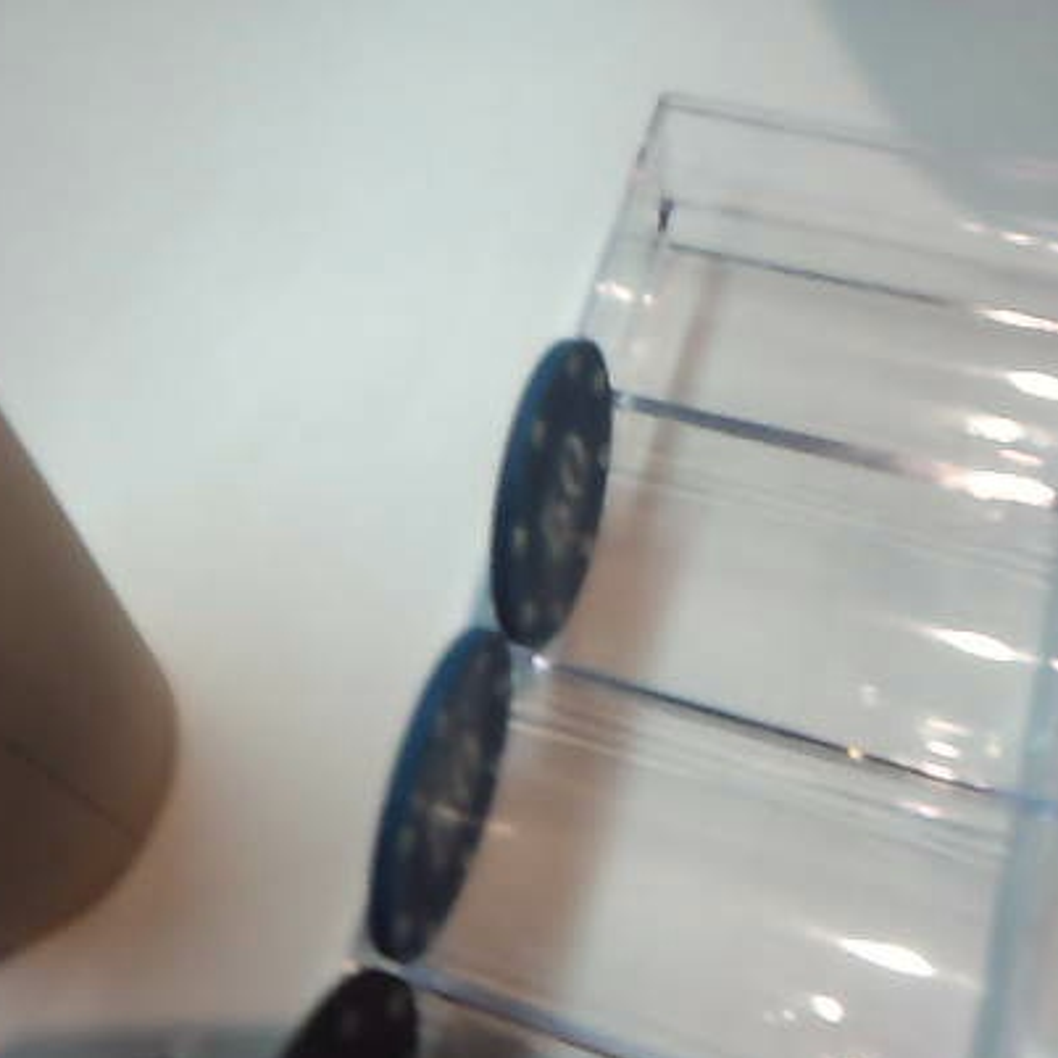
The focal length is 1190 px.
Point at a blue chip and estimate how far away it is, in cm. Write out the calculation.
Location: (554, 480)
Edge pixels: (526, 642), (576, 341)
Apparent size = sqrt((576 - 526)**2 + (642 - 341)**2) = 305 px
True size ~ 3.7 cm
Depth = focal length * true size / apparent size = 1190 * 3.7 / 305 = 14.4 cm
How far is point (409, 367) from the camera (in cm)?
18.5
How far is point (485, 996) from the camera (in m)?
0.146
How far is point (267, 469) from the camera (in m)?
0.180
